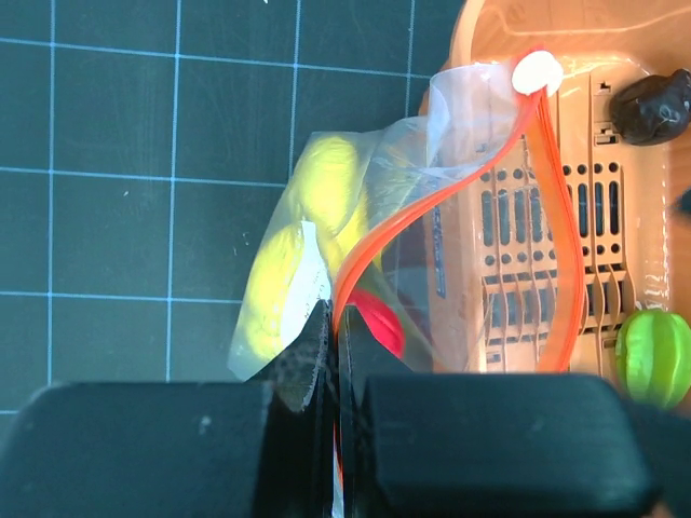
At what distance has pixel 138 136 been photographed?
0.369 meters

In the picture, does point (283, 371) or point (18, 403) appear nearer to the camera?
point (283, 371)

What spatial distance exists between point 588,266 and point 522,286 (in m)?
0.079

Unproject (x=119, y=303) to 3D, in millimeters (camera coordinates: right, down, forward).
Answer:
(-204, 38, 379)

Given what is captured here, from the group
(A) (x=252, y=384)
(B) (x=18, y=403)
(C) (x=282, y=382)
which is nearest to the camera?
(A) (x=252, y=384)

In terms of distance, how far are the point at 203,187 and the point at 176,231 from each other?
4.6cm

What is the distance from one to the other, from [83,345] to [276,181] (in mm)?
228

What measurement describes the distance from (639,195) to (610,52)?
134 mm

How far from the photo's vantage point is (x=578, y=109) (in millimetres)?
386

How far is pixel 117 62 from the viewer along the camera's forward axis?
363 mm

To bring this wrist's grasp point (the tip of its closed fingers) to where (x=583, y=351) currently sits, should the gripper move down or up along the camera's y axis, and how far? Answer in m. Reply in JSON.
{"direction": "down", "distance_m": 0.068}

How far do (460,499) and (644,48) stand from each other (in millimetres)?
468

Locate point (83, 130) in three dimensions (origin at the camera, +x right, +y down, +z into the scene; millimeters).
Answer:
(-228, -114, 364)

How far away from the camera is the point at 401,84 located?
38.7cm

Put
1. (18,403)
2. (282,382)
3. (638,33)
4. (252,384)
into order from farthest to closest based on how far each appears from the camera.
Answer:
(18,403)
(638,33)
(282,382)
(252,384)

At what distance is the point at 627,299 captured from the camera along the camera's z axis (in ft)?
1.320

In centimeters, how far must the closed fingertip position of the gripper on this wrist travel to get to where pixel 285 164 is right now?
26.2

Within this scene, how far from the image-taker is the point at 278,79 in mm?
377

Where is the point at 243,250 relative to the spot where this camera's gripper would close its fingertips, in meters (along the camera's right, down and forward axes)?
(-0.090, -0.028, 0.236)

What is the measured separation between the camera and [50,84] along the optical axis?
0.359 m

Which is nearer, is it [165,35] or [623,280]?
[165,35]

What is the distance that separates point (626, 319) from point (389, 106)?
0.299 meters

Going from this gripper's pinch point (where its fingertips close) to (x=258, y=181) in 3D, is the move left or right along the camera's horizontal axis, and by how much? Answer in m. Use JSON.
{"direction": "left", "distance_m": 0.076}

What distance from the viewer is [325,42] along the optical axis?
378mm

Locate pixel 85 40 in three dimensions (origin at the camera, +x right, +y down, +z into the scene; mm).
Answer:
(-223, -189, 359)

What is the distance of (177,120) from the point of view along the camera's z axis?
14.61 inches

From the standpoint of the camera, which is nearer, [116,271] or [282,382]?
[282,382]
